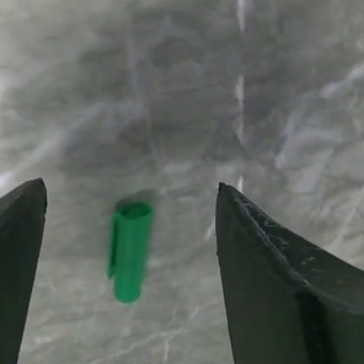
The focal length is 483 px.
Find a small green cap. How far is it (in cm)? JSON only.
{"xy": [129, 250], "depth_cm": 17.8}
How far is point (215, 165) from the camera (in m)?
0.176
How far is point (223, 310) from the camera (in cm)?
20.9
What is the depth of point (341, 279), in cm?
7.6
